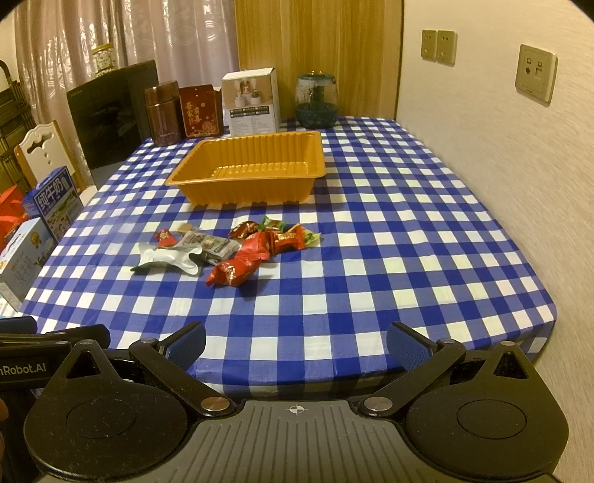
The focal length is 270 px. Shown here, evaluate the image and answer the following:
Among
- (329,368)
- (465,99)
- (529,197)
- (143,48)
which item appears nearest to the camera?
(329,368)

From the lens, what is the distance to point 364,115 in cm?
83.4

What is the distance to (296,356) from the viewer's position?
0.27m

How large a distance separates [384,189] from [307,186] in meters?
0.16

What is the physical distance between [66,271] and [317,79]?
2.432ft

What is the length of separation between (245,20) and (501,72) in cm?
69.1

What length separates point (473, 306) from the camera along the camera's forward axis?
29.7 centimetres

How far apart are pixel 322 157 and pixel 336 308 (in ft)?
0.89

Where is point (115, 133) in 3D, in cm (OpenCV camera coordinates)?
(-71.2, -48.4, 84.2)

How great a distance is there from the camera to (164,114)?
2.197ft

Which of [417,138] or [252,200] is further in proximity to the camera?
[417,138]

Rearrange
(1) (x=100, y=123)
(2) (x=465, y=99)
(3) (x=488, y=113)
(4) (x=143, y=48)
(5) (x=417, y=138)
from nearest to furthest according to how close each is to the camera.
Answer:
(3) (x=488, y=113)
(2) (x=465, y=99)
(5) (x=417, y=138)
(1) (x=100, y=123)
(4) (x=143, y=48)

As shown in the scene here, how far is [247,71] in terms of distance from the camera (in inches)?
25.22

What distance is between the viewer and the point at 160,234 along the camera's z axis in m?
0.40

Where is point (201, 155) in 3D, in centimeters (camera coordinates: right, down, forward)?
(-20.8, -22.1, 55.2)

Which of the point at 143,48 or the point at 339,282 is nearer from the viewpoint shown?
the point at 339,282

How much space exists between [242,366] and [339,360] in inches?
3.85

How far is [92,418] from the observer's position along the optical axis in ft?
0.14

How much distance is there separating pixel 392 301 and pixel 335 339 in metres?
0.09

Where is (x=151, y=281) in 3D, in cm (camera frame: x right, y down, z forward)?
(-20.3, 3.4, 35.0)

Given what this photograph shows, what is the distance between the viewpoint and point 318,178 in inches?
21.03

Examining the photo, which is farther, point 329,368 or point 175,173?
point 175,173

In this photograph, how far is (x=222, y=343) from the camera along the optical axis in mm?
281
